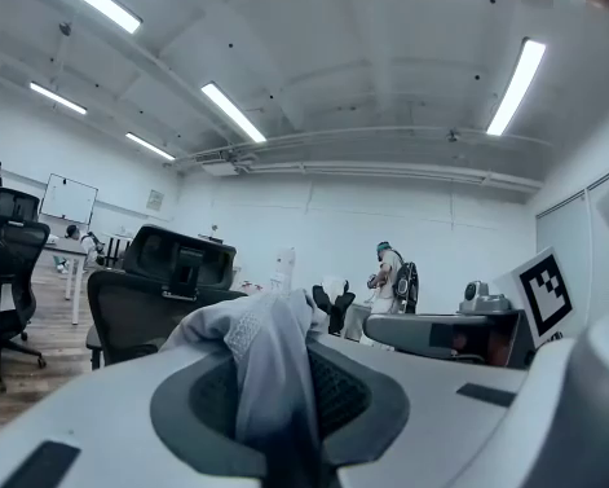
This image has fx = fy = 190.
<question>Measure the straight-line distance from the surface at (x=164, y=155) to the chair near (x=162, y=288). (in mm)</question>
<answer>roughly 4657 millimetres</answer>
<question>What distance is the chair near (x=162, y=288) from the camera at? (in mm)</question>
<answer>Its depth is about 430 millimetres.</answer>
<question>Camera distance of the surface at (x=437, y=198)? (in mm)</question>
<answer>The surface at (x=437, y=198) sits about 3020 millimetres away.</answer>
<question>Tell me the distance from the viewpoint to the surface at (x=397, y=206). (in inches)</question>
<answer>Looks like 126.4 inches.</answer>
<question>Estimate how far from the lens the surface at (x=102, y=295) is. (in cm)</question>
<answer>Depth: 35.4 centimetres.</answer>
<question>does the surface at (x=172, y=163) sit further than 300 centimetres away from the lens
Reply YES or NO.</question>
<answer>YES</answer>
